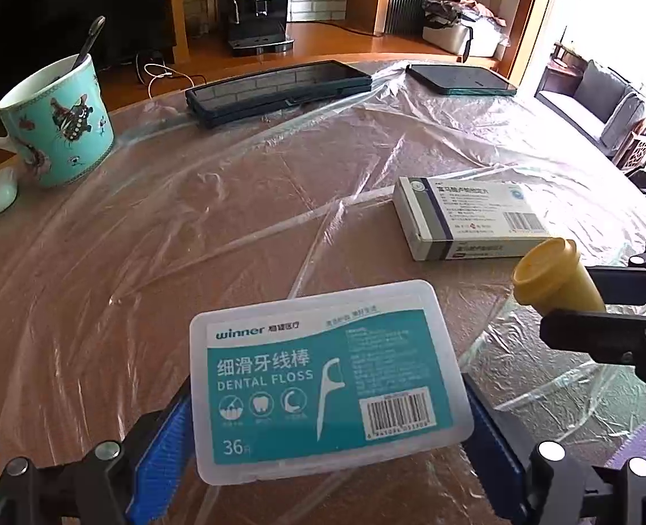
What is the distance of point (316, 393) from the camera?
0.297 feet

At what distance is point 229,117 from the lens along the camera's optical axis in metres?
0.247

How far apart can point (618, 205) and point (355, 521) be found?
347 mm

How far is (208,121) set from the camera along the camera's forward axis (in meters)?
0.241

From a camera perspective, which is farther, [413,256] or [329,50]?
[329,50]

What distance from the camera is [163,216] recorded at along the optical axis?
19.2 centimetres

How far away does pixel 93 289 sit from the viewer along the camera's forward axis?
159mm

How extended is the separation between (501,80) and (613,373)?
38.7 centimetres

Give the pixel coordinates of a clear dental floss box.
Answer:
(325, 376)

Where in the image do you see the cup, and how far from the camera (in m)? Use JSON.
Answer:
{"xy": [552, 276], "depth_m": 0.111}

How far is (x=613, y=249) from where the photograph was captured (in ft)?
0.682

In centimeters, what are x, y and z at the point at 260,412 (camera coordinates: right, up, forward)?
(-1.7, -4.0, 8.7)

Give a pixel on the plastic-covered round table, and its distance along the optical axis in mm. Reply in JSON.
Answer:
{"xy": [131, 273], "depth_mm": 166}

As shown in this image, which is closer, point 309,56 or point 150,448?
point 150,448

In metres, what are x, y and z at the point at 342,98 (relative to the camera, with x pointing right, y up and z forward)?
(0.017, 0.147, 0.288)

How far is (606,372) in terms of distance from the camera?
145 millimetres

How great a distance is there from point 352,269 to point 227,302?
6.4 cm

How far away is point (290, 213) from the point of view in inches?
7.78

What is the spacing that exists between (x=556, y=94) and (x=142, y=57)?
2439mm

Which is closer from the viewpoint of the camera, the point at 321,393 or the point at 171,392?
the point at 321,393
